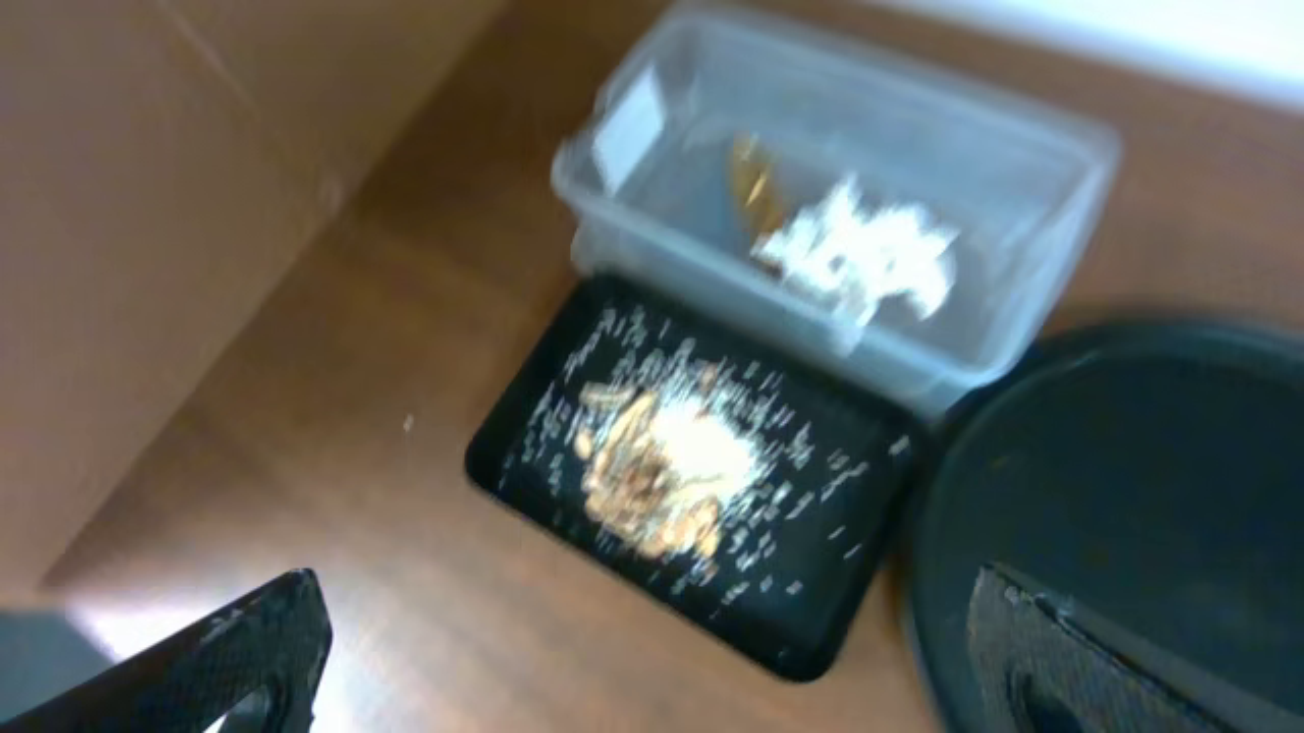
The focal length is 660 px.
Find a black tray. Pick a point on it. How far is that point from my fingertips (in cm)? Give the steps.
Where the fingertips would meet: pixel (647, 603), depth ≈ 9.5 cm
Black tray: pixel (777, 603), depth ≈ 42.7 cm
Ahead = object depth - fingertip depth = 42.7 - 9.5 = 33.2 cm
Right of the fingertips ≈ 8.1 cm
Down from the fingertips ≈ 11.8 cm
Straight-line distance = √(ahead² + right² + down²) = √(33.2² + 8.1² + 11.8²) = 36.2 cm
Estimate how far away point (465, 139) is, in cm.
61.7
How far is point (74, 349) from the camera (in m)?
0.454
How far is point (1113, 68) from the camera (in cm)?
54.1
